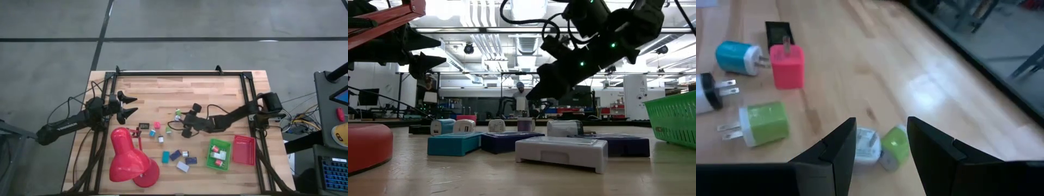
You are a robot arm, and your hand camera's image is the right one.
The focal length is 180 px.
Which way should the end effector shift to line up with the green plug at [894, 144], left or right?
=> right
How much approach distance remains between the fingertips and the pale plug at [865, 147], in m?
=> 0.025 metres
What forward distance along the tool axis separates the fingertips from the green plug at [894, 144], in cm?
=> 4.0 centimetres
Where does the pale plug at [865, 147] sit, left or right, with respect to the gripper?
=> left
